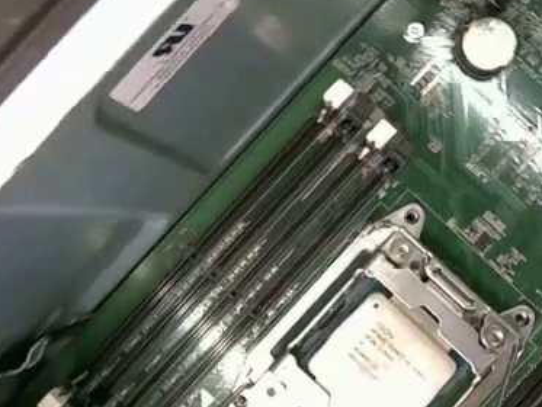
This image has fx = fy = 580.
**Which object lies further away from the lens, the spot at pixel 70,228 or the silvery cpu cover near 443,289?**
The silvery cpu cover near 443,289, by depth.

